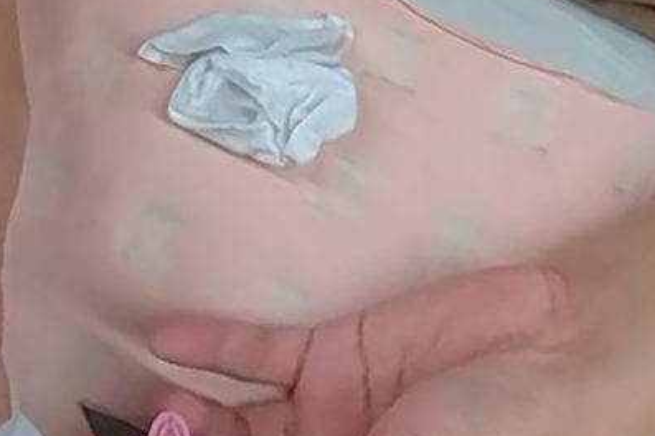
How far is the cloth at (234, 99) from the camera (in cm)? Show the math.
Edge pixels: (139, 48), (350, 46)
Physical span ~ 6.8 cm
Apparent span = sqrt((350 - 139)**2 + (48 - 46)**2) = 211 px
Focal length ~ 970 px
Depth = focal length * physical span / apparent span = 970 * 6.8 / 211 = 31.3 cm
